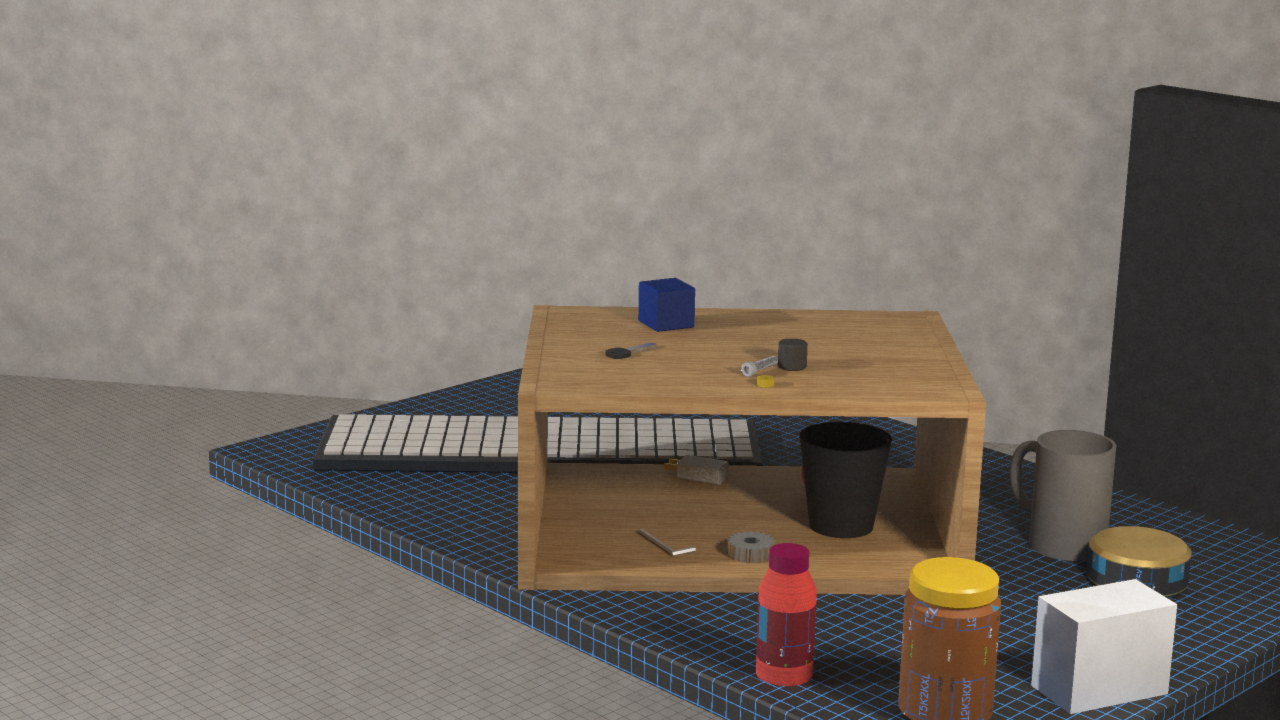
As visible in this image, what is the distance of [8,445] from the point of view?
14.341ft

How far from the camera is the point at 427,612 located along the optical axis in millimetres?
3579

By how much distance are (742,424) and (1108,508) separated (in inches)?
16.56

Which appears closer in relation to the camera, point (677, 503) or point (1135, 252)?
point (677, 503)

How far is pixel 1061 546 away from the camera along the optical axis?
1764 millimetres

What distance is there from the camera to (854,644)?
1596 mm

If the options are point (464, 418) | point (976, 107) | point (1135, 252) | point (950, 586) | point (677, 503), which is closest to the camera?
point (950, 586)

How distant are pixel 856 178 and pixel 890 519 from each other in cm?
262.4

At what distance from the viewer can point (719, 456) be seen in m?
1.96

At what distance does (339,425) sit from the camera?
2025 mm

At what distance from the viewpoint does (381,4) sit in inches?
174.47

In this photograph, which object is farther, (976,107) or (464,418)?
(976,107)

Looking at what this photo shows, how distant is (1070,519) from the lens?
1755mm

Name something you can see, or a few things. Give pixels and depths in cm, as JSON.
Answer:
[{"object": "plug", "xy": [699, 469], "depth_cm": 189.3}, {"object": "jar", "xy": [949, 640], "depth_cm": 143.0}]

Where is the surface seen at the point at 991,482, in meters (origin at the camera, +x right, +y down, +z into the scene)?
(0.339, 0.118, 1.949)

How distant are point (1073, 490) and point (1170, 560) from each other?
0.11 metres

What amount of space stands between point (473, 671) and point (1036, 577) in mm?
1772

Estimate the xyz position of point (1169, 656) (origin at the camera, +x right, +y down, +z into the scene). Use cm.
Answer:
(39.6, 22.2, 151.1)
